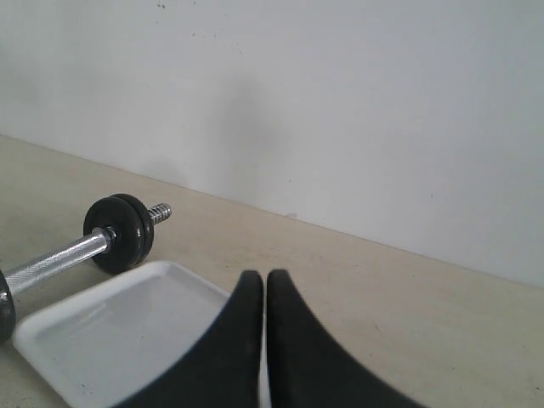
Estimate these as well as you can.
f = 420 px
What depth does the camera see the spot at column 27, row 212 at? Roughly is fine.

In this image, the depth of the spot at column 27, row 212 is roughly 642 millimeters.

Tell me how far it is between the spot at column 287, row 389 and the spot at column 475, row 388. Roughly is fine.

The actual distance between the spot at column 287, row 389 and the spot at column 475, row 388 is close to 436 millimeters.

I'd like the distance from the camera to the spot at column 478, row 304. Roughly is fine.

The camera sees the spot at column 478, row 304 at a depth of 559 millimeters.

At what distance from the camera does the spot at column 489, row 36 appear? Roughly is fine.

In this image, the depth of the spot at column 489, row 36 is roughly 545 millimeters.

